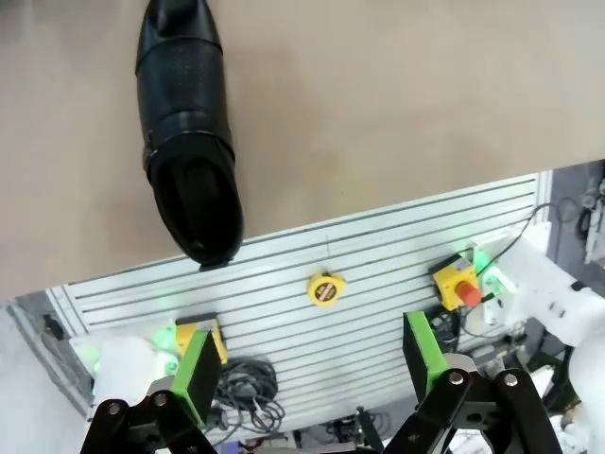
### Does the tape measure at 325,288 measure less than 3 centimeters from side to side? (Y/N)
N.

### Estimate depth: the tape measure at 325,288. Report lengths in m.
0.588 meters.

